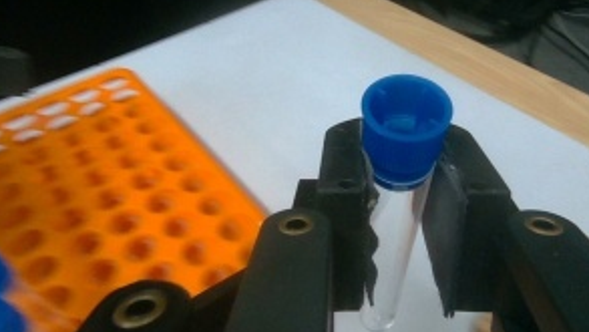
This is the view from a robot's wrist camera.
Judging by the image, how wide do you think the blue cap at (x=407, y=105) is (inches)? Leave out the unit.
0.5
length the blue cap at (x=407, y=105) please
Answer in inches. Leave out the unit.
0.8
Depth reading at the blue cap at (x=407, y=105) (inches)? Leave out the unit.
2.9
